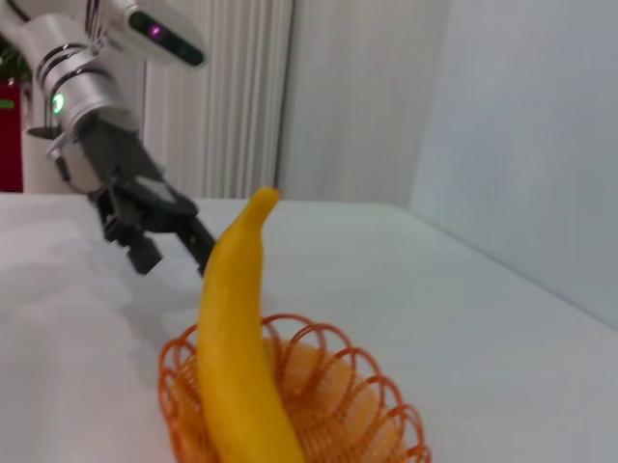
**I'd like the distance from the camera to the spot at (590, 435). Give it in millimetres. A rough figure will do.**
373

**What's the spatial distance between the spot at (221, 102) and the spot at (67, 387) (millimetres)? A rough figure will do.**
1601

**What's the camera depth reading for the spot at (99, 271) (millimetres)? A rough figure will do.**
523

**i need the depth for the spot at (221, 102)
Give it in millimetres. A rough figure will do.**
1865

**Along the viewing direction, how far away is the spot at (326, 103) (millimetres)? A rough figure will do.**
1598

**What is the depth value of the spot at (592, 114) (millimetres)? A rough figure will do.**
573

